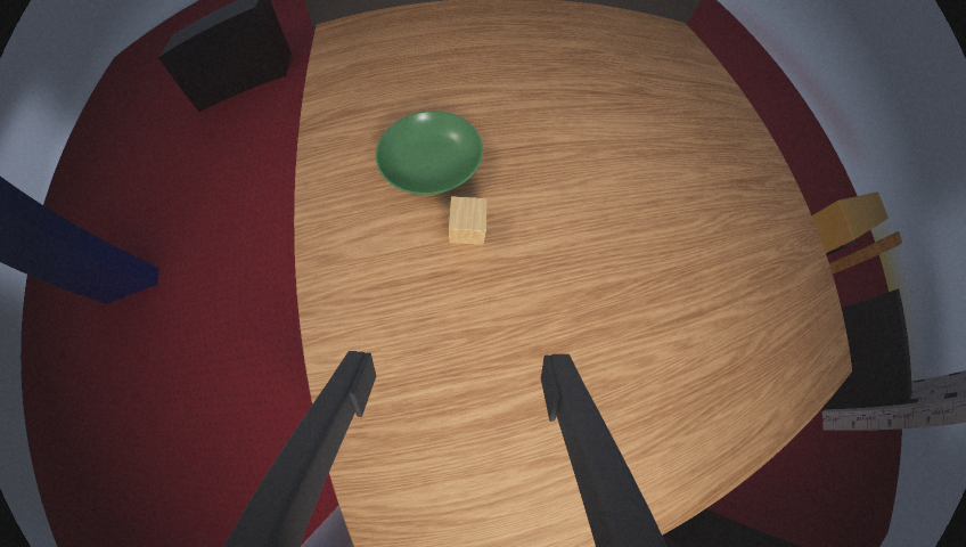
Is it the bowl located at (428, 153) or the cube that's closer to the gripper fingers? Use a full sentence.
When the bowl and the cube are compared by distance to the fingertips, the closer is the cube.

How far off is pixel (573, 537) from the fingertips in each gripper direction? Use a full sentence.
Expressed in the hand's own frame, the displacement to pixel (573, 537) is 5.2 inches right, 14.5 inches down and 1.8 inches forward.

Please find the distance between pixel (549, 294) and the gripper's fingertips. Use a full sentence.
Measured at the fingertips, my distance to pixel (549, 294) is 12.1 inches.

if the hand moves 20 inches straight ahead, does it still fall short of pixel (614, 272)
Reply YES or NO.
NO.

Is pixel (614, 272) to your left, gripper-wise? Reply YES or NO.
NO.

